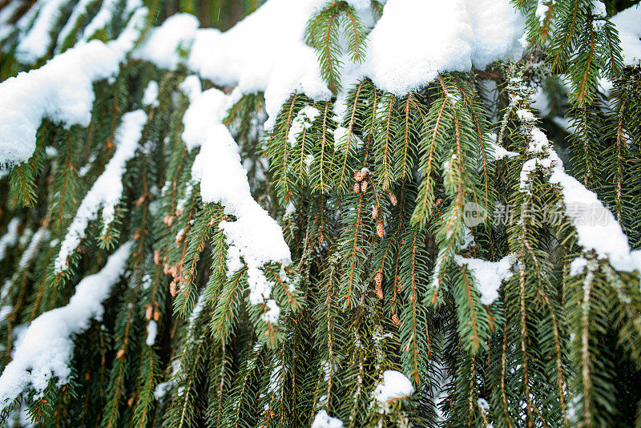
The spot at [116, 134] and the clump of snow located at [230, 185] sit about 406 millimeters from each other.
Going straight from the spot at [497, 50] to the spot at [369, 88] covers 238 millimeters.
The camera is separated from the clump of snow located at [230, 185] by 629 millimeters.
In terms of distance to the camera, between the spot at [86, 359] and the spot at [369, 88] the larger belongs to the spot at [86, 359].
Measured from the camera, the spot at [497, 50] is 666 millimeters away.
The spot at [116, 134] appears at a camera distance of 860 millimeters.
